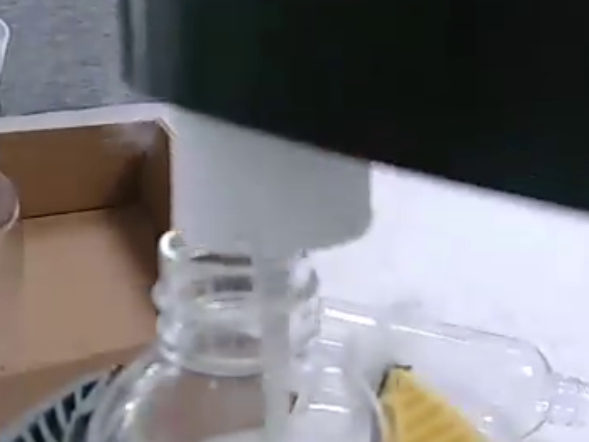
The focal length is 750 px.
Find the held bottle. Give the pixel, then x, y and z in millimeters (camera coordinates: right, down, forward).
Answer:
(477,369), at (81, 66, 349)

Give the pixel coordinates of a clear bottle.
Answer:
(235, 315)

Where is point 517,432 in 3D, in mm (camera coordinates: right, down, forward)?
(91, 87, 320)

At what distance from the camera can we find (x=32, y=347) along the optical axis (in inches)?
11.90

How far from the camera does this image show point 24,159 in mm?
357

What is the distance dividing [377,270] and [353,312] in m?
0.040

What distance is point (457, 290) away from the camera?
15.70 inches

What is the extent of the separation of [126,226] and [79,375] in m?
0.147

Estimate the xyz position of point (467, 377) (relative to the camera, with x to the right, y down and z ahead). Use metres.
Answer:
(0.076, 0.069, 0.343)

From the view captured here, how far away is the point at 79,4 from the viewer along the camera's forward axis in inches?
17.70

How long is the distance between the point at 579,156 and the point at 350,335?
29.9cm

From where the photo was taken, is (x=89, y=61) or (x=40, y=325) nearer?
(x=40, y=325)

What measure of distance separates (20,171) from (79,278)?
0.207 ft

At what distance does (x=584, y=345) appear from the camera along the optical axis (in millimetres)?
379

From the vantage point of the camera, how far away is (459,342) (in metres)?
0.363

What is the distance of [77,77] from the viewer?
47.3cm

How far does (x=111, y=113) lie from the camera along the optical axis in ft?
1.614
